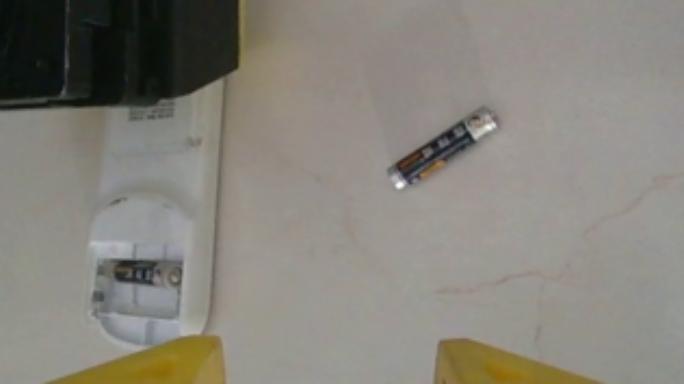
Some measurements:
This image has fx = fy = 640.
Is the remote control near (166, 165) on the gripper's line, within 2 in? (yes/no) no
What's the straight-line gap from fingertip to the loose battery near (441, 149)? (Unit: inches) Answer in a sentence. It's 5.6 in.
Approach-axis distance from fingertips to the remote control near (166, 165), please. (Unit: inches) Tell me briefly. Something like 6.3 in.
